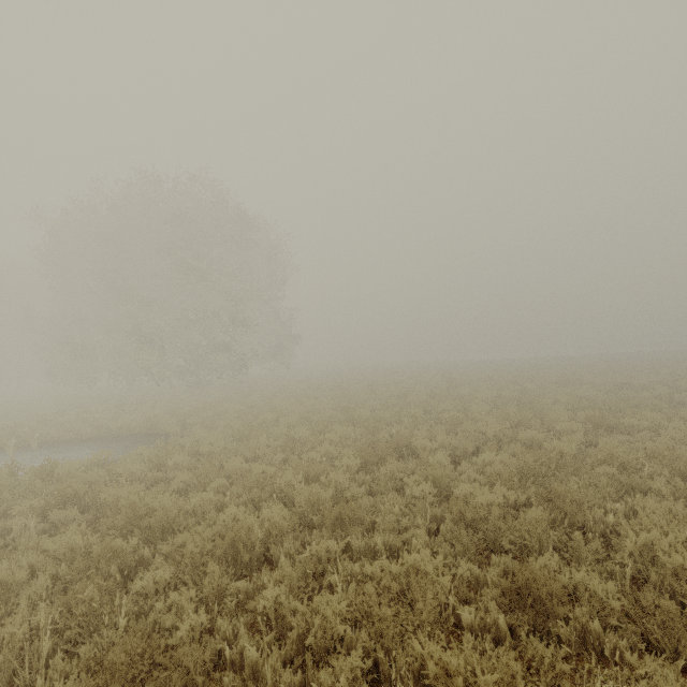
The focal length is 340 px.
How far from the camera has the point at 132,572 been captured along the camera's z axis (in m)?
4.82

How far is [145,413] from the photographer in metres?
17.5

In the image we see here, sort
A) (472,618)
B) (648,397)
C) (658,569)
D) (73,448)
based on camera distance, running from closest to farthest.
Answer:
1. (472,618)
2. (658,569)
3. (73,448)
4. (648,397)

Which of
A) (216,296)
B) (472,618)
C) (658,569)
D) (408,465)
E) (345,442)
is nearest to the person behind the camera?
(472,618)

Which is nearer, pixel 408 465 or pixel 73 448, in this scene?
pixel 408 465

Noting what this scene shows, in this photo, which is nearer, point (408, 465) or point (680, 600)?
point (680, 600)

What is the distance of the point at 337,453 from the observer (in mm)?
8891

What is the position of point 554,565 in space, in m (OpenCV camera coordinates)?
(2.51, 2.63, 4.08)

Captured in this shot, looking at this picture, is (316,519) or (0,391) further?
(0,391)

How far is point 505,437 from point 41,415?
70.7ft

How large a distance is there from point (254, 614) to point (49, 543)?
330 cm

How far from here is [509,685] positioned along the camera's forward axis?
2.65 metres

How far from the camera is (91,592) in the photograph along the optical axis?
3.86 metres

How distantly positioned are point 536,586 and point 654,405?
11568mm

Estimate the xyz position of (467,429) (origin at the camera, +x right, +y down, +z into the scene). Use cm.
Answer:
(346, 241, 959)

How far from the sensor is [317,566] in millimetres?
4418

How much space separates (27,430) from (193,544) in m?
13.5

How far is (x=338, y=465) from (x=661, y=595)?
17.9 ft

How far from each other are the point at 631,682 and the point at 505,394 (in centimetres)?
1448

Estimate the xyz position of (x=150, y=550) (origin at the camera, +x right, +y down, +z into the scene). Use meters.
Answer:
(-3.07, 3.29, 5.47)

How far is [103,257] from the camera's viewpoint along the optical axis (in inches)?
1008

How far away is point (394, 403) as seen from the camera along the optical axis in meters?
16.2

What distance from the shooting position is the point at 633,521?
5133mm
